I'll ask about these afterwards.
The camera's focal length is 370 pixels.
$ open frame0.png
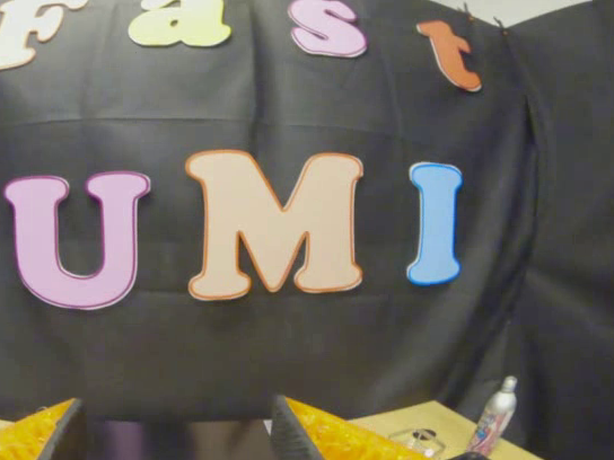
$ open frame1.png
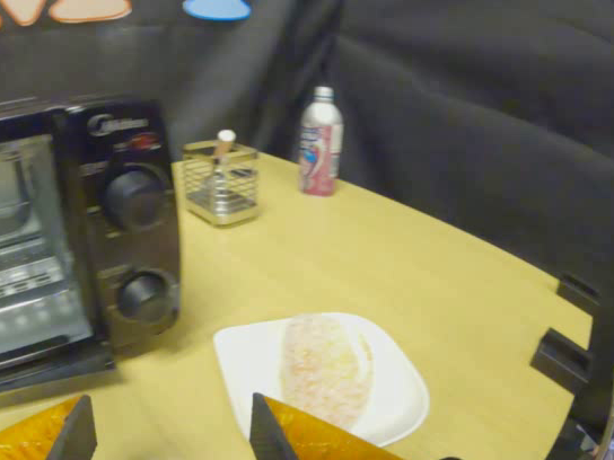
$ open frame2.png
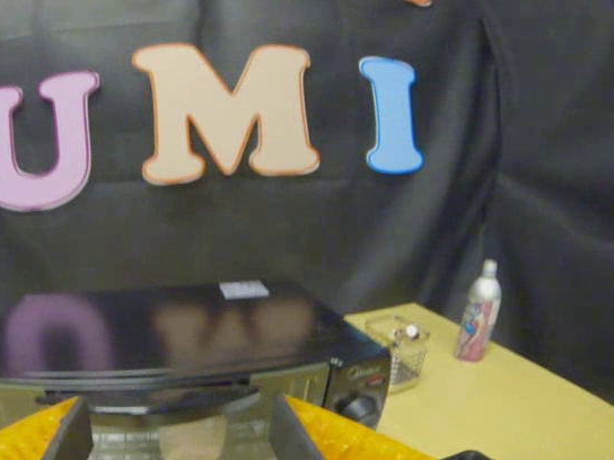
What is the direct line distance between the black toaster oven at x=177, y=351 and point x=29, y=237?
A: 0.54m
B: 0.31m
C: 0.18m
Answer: A
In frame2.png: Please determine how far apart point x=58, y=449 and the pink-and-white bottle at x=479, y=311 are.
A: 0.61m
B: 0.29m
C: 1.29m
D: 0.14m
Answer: A
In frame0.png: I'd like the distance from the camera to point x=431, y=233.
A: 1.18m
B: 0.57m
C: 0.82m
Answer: C
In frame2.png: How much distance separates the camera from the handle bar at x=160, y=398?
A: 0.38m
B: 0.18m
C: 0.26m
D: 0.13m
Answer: B
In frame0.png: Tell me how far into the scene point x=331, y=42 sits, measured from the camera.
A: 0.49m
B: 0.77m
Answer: B
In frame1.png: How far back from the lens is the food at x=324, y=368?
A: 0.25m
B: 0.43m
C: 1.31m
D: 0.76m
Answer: A
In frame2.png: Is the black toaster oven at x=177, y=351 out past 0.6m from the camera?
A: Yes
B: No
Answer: B
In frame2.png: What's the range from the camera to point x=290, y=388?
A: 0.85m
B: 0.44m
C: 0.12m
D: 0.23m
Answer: D
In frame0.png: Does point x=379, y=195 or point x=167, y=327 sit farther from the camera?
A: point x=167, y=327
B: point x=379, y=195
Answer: B
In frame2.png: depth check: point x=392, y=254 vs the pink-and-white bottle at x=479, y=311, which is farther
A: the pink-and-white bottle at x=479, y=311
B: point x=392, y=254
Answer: B
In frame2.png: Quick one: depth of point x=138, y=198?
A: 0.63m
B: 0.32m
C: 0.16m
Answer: A
